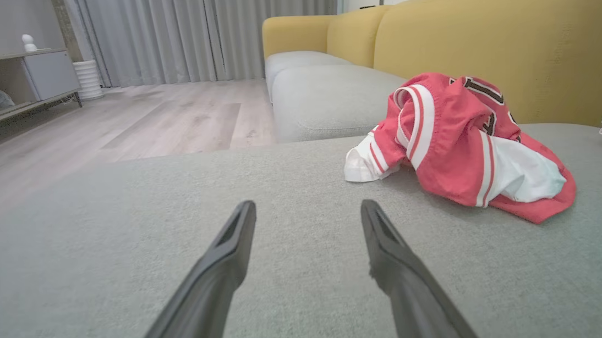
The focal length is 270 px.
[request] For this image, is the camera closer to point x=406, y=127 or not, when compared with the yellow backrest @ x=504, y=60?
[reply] Yes
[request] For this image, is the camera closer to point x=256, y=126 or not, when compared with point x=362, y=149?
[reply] No
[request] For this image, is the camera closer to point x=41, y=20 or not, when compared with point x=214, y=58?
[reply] Yes
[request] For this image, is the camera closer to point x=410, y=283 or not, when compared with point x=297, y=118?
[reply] Yes
